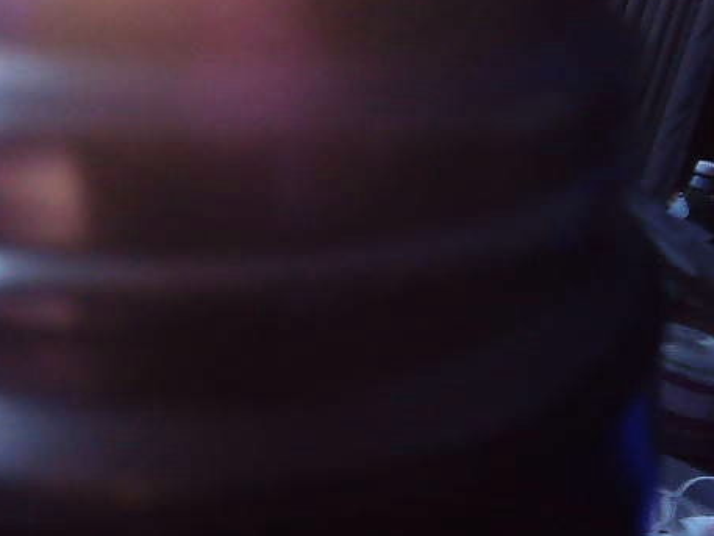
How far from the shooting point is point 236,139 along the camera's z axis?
0.720 feet

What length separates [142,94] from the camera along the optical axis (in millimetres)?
216

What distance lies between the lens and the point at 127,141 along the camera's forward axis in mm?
214

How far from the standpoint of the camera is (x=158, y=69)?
21.9cm
